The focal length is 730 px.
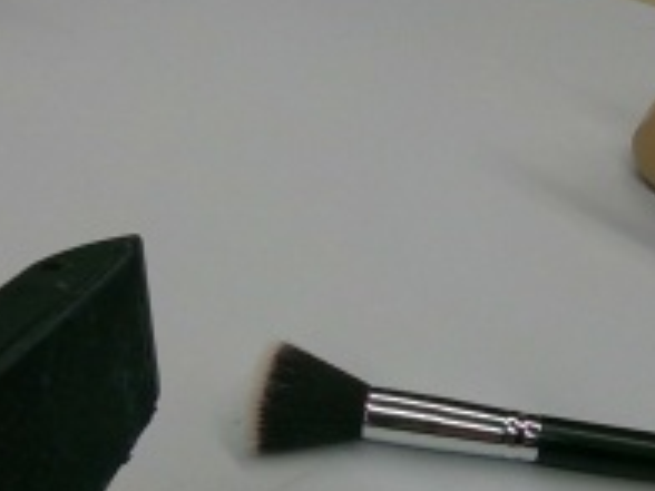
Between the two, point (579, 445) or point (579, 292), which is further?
point (579, 292)

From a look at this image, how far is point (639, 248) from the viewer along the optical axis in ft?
0.83

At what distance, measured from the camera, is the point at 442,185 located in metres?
0.28

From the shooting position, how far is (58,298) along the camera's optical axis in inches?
3.03

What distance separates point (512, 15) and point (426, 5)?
52 mm

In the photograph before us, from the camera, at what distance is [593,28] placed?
0.41 metres

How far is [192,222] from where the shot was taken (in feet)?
0.88

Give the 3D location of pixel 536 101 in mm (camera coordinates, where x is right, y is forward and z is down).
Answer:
(100, 337, -69)

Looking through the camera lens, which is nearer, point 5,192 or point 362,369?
point 362,369

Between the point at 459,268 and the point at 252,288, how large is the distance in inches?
2.73

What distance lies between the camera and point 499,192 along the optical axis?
0.28m

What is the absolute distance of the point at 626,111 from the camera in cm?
33.0

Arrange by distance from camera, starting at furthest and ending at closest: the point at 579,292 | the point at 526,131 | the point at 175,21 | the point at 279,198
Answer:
1. the point at 175,21
2. the point at 526,131
3. the point at 279,198
4. the point at 579,292

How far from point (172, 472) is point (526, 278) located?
12.6 cm

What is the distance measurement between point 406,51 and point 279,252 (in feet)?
0.56

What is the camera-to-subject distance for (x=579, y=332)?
0.22 meters

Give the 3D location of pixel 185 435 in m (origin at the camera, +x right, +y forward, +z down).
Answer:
(-0.036, 0.199, 0.049)

